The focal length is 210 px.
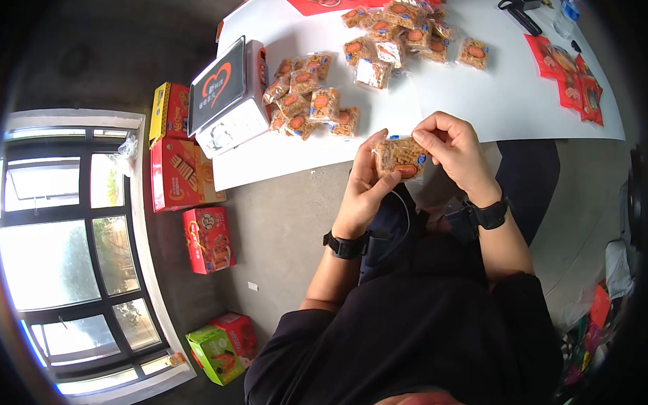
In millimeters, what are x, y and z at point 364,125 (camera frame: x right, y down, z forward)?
(93, -175, 457)

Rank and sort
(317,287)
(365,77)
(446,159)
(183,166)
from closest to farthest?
(446,159)
(317,287)
(365,77)
(183,166)

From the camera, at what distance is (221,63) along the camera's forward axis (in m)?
0.55

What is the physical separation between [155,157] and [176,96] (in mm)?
454

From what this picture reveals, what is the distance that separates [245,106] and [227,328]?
1442 millimetres

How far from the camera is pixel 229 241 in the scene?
4.567ft

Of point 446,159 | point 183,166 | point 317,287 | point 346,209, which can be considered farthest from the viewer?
point 183,166

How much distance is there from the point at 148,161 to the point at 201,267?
81.2 centimetres

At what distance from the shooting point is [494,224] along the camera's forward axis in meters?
0.21

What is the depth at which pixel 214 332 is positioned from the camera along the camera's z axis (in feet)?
3.72

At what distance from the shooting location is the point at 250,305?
135.6cm

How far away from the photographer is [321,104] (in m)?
0.43

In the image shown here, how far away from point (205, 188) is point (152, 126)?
575mm

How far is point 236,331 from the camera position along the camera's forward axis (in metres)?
1.22

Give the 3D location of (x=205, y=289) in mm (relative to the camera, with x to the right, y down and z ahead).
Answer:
(-881, 655, 1309)

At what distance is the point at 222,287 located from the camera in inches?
54.00

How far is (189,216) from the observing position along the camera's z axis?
3.873 ft

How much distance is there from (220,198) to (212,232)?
0.25 metres

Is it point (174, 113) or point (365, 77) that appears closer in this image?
point (365, 77)

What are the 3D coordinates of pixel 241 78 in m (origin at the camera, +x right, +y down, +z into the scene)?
(-0.234, -0.353, 0.497)

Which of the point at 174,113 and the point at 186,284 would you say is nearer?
the point at 174,113

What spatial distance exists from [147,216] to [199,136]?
34.45 inches

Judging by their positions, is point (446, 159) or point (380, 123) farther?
point (380, 123)
